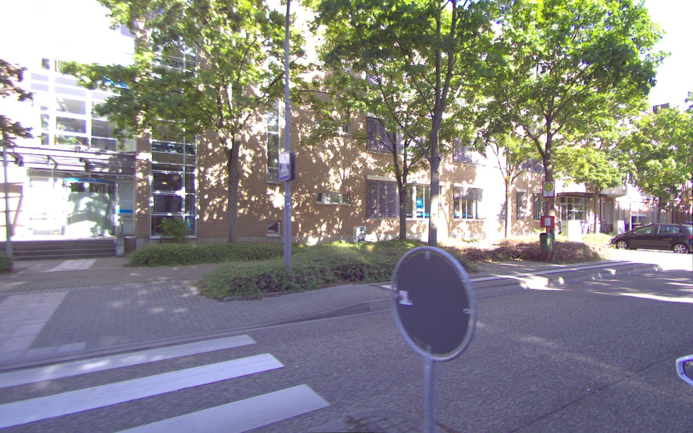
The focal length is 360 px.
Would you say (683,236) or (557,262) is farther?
(683,236)

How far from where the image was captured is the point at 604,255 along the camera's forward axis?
49.4 ft

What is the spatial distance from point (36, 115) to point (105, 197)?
537cm

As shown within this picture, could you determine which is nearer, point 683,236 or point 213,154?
point 213,154

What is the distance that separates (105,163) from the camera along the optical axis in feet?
60.3

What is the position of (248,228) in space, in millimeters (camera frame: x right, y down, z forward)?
(-4909, 450, 17389)

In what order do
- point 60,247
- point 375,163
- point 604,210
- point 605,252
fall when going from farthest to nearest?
point 604,210 → point 375,163 → point 605,252 → point 60,247

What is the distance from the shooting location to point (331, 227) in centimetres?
2038

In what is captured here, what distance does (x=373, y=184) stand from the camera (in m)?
21.7

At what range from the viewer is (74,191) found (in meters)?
17.4

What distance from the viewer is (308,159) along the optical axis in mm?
19663

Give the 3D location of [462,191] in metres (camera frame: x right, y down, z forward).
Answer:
(8.36, -1.93, 26.15)

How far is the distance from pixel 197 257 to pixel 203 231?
490 cm

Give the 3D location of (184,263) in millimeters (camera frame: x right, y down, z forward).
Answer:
(-5142, 1343, 11078)

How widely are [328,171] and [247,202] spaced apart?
17.0 ft

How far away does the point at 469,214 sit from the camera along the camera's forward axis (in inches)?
1065

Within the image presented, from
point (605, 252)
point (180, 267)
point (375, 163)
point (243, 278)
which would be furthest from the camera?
point (375, 163)

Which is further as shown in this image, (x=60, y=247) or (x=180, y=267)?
(x=60, y=247)

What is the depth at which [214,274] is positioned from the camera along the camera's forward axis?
26.3 ft

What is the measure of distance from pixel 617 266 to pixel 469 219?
48.2 ft

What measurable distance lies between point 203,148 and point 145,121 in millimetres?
4265

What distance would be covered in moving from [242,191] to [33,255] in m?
8.01

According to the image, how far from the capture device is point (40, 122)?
18807 mm
